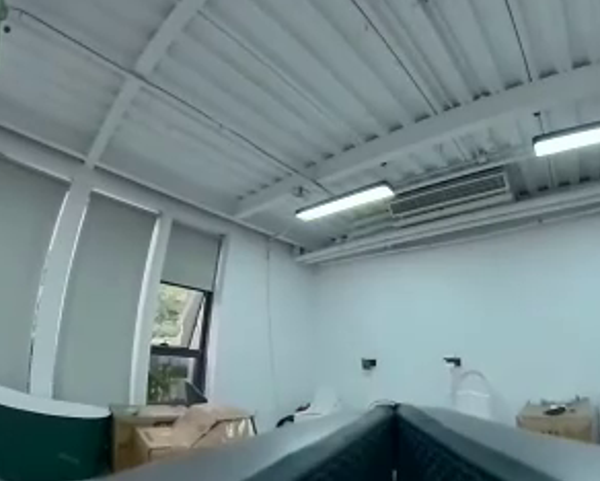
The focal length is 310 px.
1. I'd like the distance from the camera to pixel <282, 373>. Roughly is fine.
4.1 m
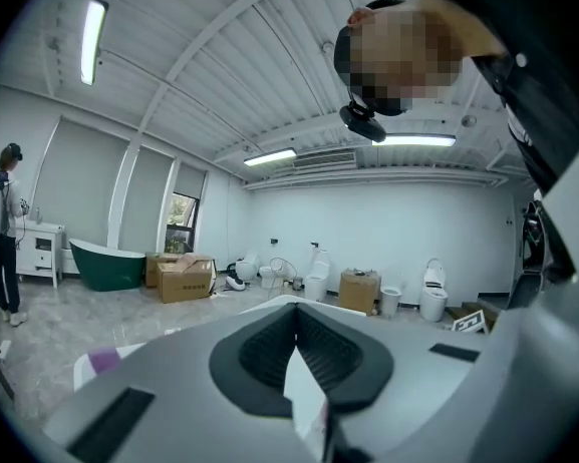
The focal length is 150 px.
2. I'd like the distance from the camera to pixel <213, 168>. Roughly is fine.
3.4 m
